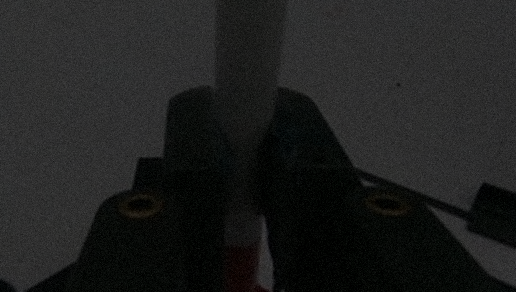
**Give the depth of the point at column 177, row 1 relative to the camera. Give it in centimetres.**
about 25.2 centimetres

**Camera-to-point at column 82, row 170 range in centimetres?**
about 17.6 centimetres

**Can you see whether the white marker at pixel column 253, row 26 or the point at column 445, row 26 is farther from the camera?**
the point at column 445, row 26

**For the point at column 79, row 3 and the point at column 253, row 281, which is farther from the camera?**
the point at column 79, row 3

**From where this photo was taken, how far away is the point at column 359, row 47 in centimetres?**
about 22.5 centimetres

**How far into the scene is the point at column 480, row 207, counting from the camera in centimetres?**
about 16.2 centimetres

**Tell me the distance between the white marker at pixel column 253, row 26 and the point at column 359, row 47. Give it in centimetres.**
about 15.1 centimetres

